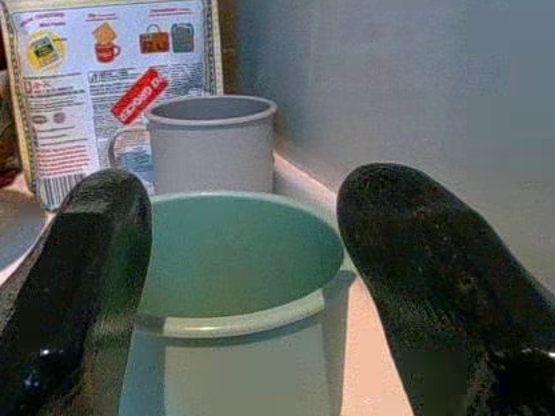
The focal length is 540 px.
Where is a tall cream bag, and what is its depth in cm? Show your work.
Pixel: (108, 3)
Endpoints: (5, 48), (216, 7)
Span in pixels = √((216 - 5)² + (48 - 7)²) = 215 px
Physical span ≈ 14.9 cm
Distance = focal length × physical span / span in pixels = 540 × 14.9 / 215 = 37.4 cm
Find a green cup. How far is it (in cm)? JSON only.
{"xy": [235, 372], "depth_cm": 12.1}
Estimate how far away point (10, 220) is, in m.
0.396
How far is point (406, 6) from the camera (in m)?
0.224
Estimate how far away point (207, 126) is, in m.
0.318
